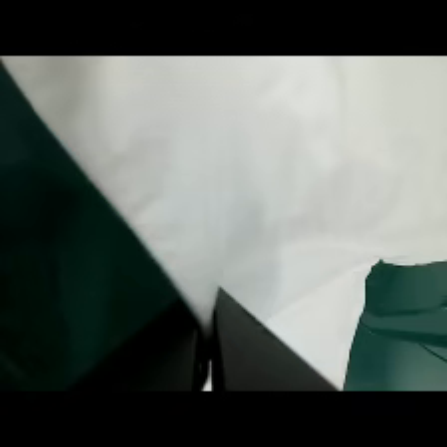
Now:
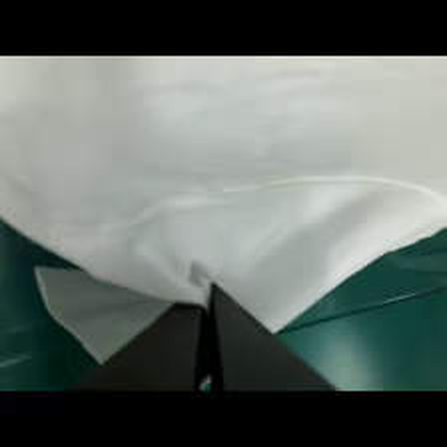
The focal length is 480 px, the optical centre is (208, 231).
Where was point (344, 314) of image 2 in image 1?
out of view
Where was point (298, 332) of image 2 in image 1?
out of view
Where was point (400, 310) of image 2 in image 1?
out of view
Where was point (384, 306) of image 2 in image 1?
out of view
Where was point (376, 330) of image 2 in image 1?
out of view
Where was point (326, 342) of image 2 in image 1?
out of view
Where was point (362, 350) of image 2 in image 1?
out of view
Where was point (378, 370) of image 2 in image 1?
out of view
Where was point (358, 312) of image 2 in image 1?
out of view
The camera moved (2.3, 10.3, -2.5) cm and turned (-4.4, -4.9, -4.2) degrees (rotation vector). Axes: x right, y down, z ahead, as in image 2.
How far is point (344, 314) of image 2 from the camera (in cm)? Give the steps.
In image 1: out of view, so can't triangulate
Estimated depth ≈ 43.9 cm
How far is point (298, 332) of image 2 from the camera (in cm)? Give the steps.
In image 1: out of view, so can't triangulate
Estimated depth ≈ 42.3 cm
